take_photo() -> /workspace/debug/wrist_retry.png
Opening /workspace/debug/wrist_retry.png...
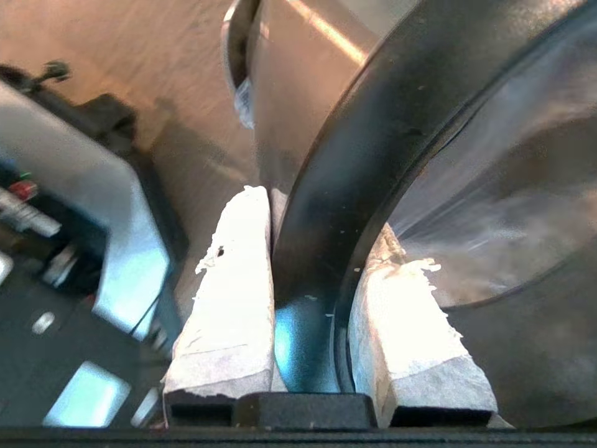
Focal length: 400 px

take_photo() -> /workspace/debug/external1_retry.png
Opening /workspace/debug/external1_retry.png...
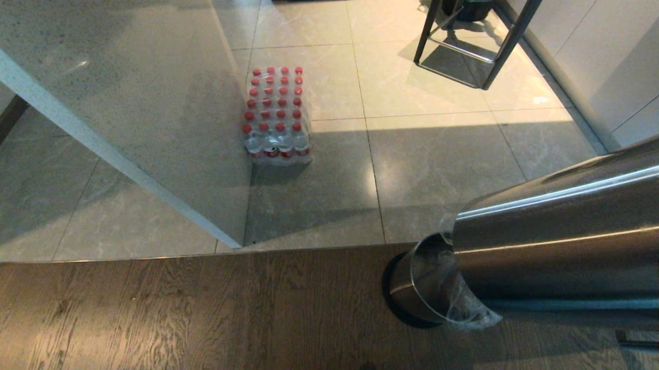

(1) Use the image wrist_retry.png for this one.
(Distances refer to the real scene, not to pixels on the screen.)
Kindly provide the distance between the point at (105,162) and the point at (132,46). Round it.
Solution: My estimate is 30 cm.
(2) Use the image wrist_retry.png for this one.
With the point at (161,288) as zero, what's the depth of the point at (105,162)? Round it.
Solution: About -9 cm.
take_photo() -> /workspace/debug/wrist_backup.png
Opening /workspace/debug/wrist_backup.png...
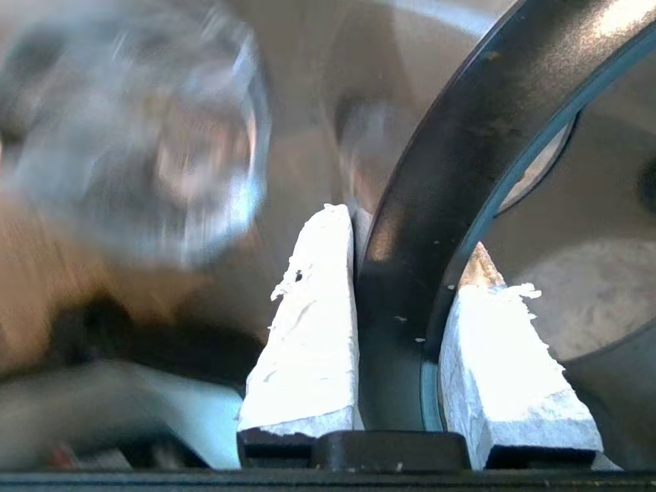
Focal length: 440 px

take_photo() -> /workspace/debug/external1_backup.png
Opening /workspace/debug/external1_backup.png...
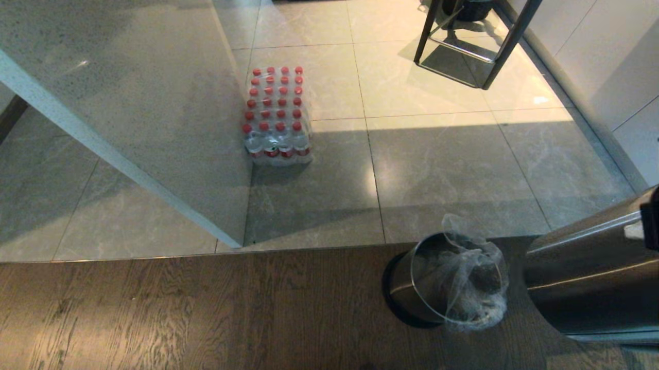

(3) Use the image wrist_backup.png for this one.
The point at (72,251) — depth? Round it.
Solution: The camera is 68 cm from the point at (72,251).
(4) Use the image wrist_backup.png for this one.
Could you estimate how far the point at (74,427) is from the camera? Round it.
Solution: Roughly 52 cm.
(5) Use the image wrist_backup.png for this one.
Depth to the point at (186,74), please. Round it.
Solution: It's 37 cm away.
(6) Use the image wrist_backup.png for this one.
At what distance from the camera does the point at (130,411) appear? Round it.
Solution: The point at (130,411) sits about 52 cm away.
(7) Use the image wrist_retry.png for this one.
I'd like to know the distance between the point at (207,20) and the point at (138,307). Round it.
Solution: My estimate is 49 cm.
